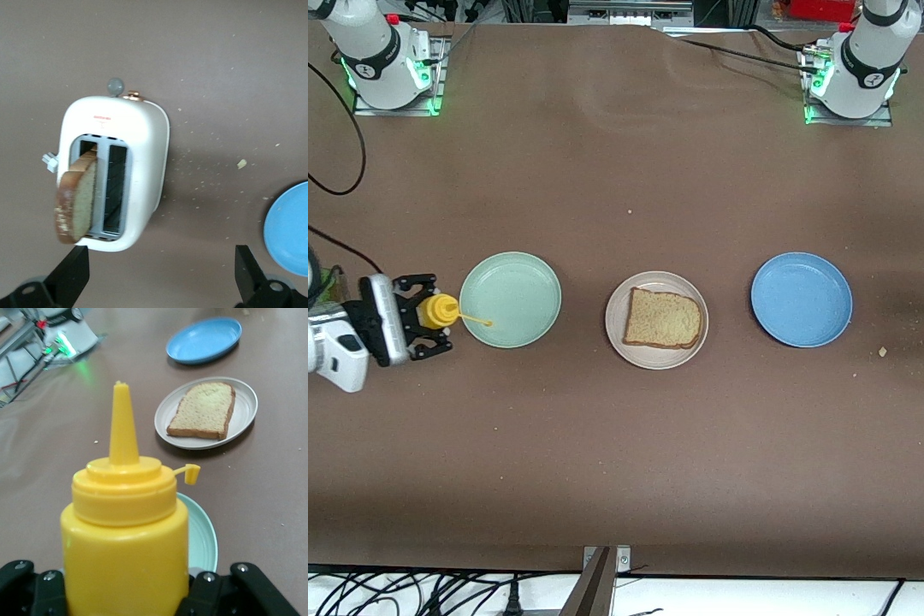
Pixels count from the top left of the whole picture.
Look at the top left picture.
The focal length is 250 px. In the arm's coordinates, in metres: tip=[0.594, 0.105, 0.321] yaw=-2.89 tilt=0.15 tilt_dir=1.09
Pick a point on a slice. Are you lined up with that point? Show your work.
Slice: pixel (74, 202)
Where the gripper would land: (190, 154)
Offset right in the picture: about -0.122 m
Offset up in the picture: about -0.012 m
Picture right, in the arm's axes = (cos(yaw), sin(yaw)) = (cos(-2.89), sin(-2.89)) = (-0.969, -0.249)
Picture up, in the arm's axes = (-sin(yaw), cos(yaw)) = (0.249, -0.969)
Move = offset right * picture right + offset up * picture up = -0.122 * (-0.969, -0.249) + (-0.012) * (0.249, -0.969) = (0.115, 0.042) m
Target = tip + move = (0.594, 0.105) + (0.115, 0.042) = (0.709, 0.147) m
Length of the move = sqrt(0.115^2 + 0.042^2) = 0.122 m
Lined up (within 0.02 m)? 0.122 >= 0.02, so no
